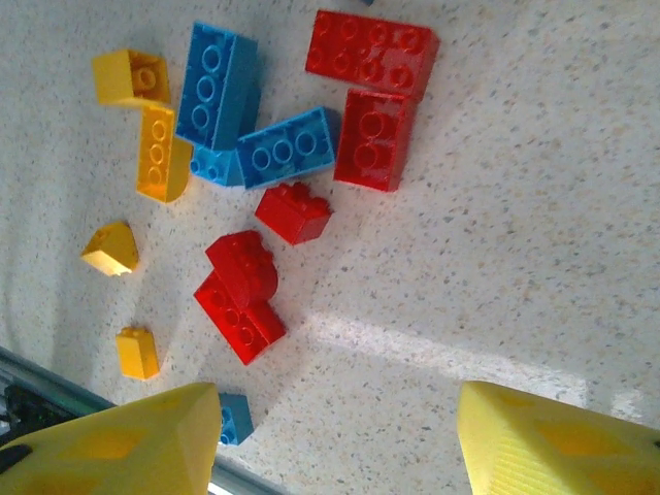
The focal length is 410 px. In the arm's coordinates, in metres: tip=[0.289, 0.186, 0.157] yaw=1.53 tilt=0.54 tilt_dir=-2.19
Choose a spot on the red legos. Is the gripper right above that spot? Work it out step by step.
Red legos: pixel (242, 299)
Where the gripper would land: (457, 272)
Offset right in the picture ≈ -0.125 m
Offset up in the picture ≈ -0.023 m
Picture right, in the arm's axes = (cos(yaw), sin(yaw)) = (cos(1.53), sin(1.53)) = (0.041, 0.999)
Picture up, in the arm's axes = (-sin(yaw), cos(yaw)) = (-0.999, 0.041)
Move = offset right × picture right + offset up × picture up = -0.125 × (0.041, 0.999) + (-0.023) × (-0.999, 0.041) = (0.018, -0.126) m
Target = tip + move = (0.289, 0.186) + (0.018, -0.126) = (0.307, 0.060) m
Length of the move = √(0.018² + (-0.126)²) = 0.127 m
Lined up (within 0.02 m)? 0.127 ≥ 0.02, so no
